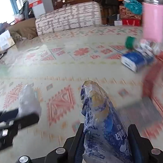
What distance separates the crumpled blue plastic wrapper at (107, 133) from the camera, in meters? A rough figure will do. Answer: 0.09 m
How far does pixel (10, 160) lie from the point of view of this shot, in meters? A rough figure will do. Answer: 0.20 m
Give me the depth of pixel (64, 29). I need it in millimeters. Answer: 702 mm
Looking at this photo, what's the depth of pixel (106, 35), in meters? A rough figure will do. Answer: 0.48 m
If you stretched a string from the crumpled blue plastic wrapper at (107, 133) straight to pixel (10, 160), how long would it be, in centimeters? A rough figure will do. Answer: 24 cm
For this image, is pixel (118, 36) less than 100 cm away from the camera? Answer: Yes
